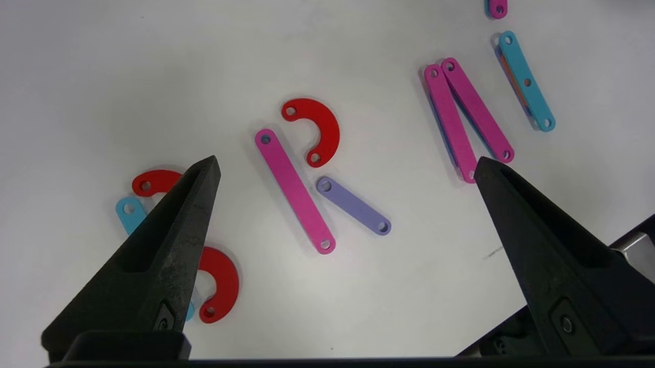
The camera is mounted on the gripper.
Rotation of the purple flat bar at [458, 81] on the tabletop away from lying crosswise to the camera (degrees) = 52
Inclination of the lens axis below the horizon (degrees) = 79
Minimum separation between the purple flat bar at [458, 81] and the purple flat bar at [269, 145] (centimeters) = 18.2
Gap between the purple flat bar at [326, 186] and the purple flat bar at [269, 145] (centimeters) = 1.2
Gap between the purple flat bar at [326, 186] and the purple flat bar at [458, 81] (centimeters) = 13.3
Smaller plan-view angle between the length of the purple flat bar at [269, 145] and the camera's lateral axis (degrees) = 61
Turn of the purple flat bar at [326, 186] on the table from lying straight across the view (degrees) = 36
